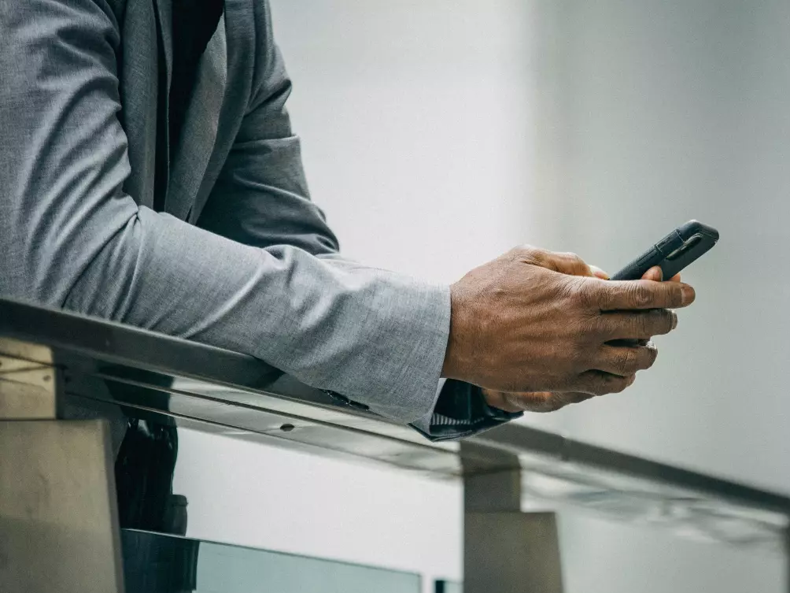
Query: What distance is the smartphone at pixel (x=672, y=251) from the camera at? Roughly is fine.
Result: 0.97 meters
